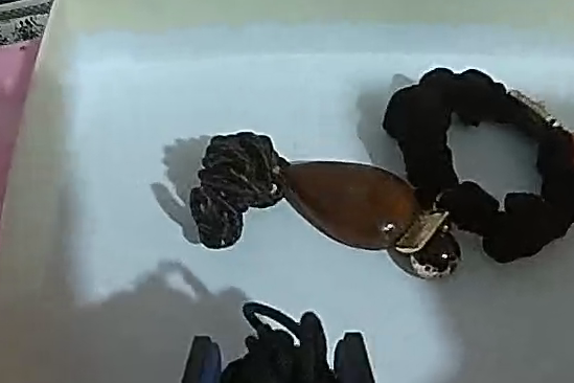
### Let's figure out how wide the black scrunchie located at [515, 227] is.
~6.5 cm

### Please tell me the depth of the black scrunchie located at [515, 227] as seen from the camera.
~16.7 cm

